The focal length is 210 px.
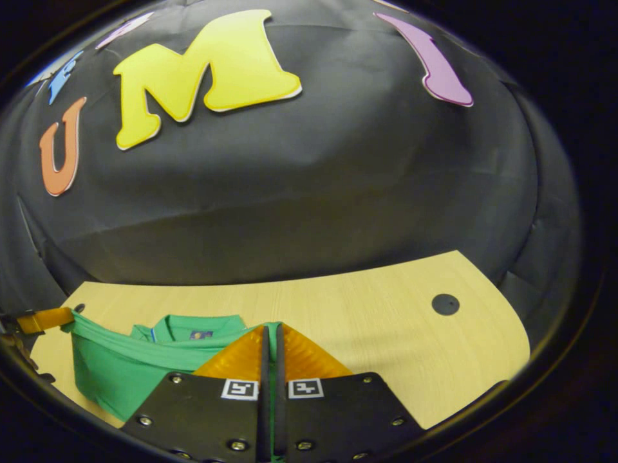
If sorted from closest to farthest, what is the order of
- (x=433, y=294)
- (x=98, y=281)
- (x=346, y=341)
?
(x=346, y=341), (x=433, y=294), (x=98, y=281)

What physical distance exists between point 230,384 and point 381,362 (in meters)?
0.236

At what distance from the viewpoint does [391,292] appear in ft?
1.082

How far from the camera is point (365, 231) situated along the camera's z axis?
360 millimetres

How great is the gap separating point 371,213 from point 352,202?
4.3 centimetres

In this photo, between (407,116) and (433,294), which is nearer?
(407,116)

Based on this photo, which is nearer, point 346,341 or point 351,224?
point 346,341

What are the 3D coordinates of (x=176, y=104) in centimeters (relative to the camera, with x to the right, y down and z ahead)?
(-20.2, -24.5, 22.4)

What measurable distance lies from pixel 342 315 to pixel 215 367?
0.256 metres

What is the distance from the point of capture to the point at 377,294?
13.05 inches

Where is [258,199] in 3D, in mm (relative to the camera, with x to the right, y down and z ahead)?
(-77, -58, 310)

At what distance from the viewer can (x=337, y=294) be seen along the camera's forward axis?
1.120 feet

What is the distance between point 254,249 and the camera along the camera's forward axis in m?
0.355

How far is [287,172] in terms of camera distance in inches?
11.59

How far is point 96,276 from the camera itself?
350 mm

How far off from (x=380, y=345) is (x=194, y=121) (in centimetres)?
47.1

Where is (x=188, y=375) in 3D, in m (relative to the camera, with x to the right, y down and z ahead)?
(-0.047, 0.071, 0.056)

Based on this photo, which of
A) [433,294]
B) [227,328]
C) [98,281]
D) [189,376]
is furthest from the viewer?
[98,281]

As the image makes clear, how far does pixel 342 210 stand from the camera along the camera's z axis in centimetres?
33.4

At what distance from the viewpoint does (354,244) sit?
0.372 meters

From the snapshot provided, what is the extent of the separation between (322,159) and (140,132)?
0.325 metres

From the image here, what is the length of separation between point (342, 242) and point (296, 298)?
137 millimetres

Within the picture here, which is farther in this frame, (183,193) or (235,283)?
(235,283)
